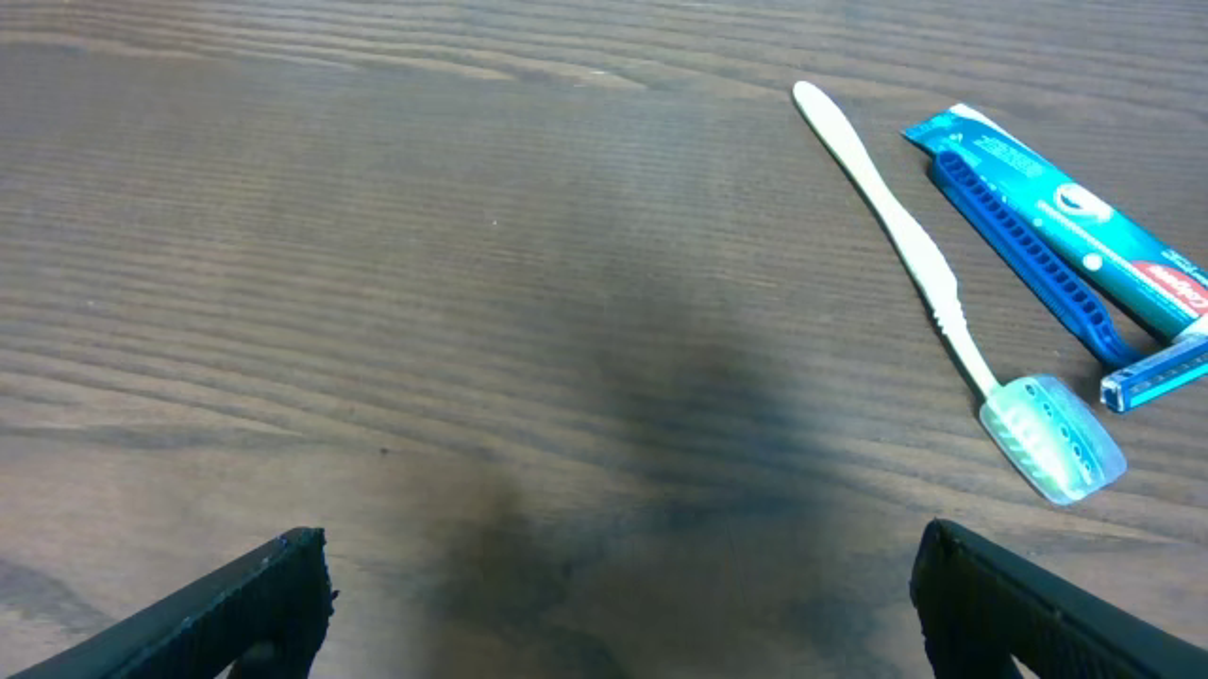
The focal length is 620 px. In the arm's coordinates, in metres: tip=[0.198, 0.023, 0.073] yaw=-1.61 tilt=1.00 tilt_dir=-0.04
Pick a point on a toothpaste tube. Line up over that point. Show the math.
Toothpaste tube: at (1146, 276)
Spot straight below the gripper: (605, 622)
Error right in the image ≈ 0.179 m
Error up in the image ≈ 0.102 m
Image right, in the arm's axes = (cos(yaw), sin(yaw)) = (cos(-1.61), sin(-1.61)) = (-0.039, -0.999)
Image up, in the arm's axes = (-sin(yaw), cos(yaw)) = (0.999, -0.039)
Move = error right × image right + error up × image up = 0.179 × (-0.039, -0.999) + 0.102 × (0.999, -0.039) = (0.095, -0.183) m
New position = tip + move = (0.198, 0.023) + (0.095, -0.183) = (0.293, -0.160) m
Distance to move = √(0.095² + (-0.183)²) = 0.206 m
Lined up before moving (within 0.02 m)? 0.206 ≥ 0.02, so no
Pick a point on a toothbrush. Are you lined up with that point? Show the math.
Toothbrush: at (1050, 436)
Spot straight below the gripper: (605, 622)
Error right in the image ≈ 0.130 m
Error up in the image ≈ 0.047 m
Image right, in the arm's axes = (cos(yaw), sin(yaw)) = (cos(-1.61), sin(-1.61)) = (-0.039, -0.999)
Image up, in the arm's axes = (-sin(yaw), cos(yaw)) = (0.999, -0.039)
Move = error right × image right + error up × image up = 0.130 × (-0.039, -0.999) + 0.047 × (0.999, -0.039) = (0.042, -0.132) m
New position = tip + move = (0.198, 0.023) + (0.042, -0.132) = (0.240, -0.109) m
Distance to move = √(0.042² + (-0.132)²) = 0.139 m
Lined up (within 0.02 m)? 0.139 ≥ 0.02, so no
